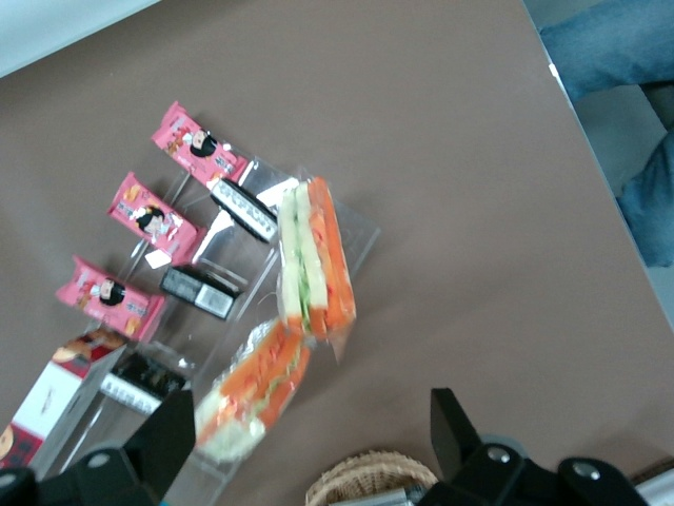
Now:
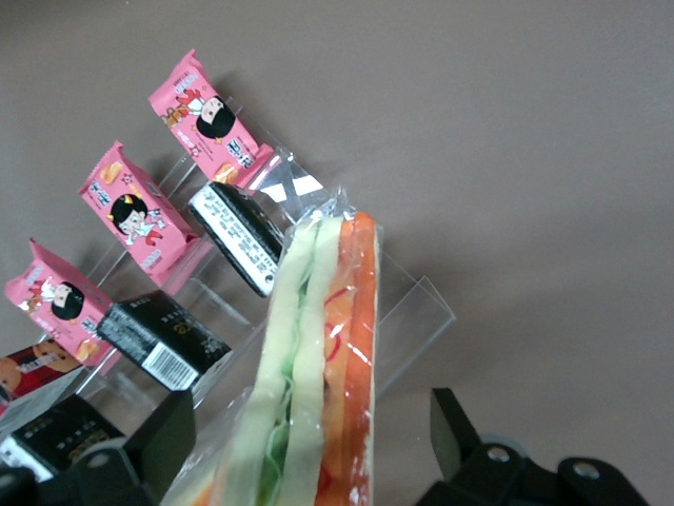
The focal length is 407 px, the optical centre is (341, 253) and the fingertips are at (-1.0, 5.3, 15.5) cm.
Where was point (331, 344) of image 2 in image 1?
[317, 238]
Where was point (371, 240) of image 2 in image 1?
[325, 190]
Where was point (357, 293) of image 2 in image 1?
[324, 214]
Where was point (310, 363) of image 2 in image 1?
[310, 248]
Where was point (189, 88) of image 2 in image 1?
[181, 126]
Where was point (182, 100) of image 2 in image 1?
[177, 135]
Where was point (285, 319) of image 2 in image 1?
[291, 233]
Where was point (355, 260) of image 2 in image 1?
[319, 200]
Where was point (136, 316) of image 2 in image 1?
[185, 272]
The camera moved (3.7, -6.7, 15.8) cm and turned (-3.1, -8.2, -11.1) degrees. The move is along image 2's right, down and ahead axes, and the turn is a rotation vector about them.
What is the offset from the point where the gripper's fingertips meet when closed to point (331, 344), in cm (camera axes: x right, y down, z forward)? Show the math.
Match in image 1: (317, 238)
Lens distortion: small
Without the rotation = (317, 238) rotated by (3.1, 8.2, 11.1) degrees = (381, 217)
Disparity in y = 217 - 344 = -127 px
Pixels from centre = 217 - 253 = -36 px
Depth = (focal length * move down - pixels from centre * move ahead) / disparity = (407 * (-6.7) - (-36) * 15.8) / (-127) = (-2726.9 - (-568.8)) / (-127) = -2158.1 / (-127) = 17.0 cm
Right of the camera = (x - centre x) * depth / focal length = (331 - 341) * 17.0 / 407 = -0.4 cm
Down from the camera = (y - centre y) * depth / focal length = (344 - 253) * 17.0 / 407 = 3.8 cm
Offset = (right, down, depth) - fingertips = (-0.4, 3.8, 17.0) - (-1.0, 5.3, 15.5) = (0.6, -1.5, 1.5) cm
Between the fingers? no
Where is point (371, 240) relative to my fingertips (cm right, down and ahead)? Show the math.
Match in image 1: (325, 190)
Lens distortion: small
Without the rotation = (325, 190) rotated by (3.1, 8.2, 11.1) degrees = (398, 171)
Disparity in y = 171 - 240 = -69 px
Pixels from centre = 171 - 253 = -82 px
Depth = (focal length * move down - pixels from centre * move ahead) / disparity = (407 * (-6.7) - (-82) * 15.8) / (-69) = (-2726.9 - (-1295.6)) / (-69) = -1431.3 / (-69) = 20.7 cm
Right of the camera = (x - centre x) * depth / focal length = (371 - 341) * 20.7 / 407 = 1.5 cm
Down from the camera = (y - centre y) * depth / focal length = (240 - 253) * 20.7 / 407 = -0.7 cm
Offset = (right, down, depth) - fingertips = (1.5, -0.7, 20.7) - (-1.0, 5.3, 15.5) = (2.5, -6.0, 5.2) cm
Between the fingers? no
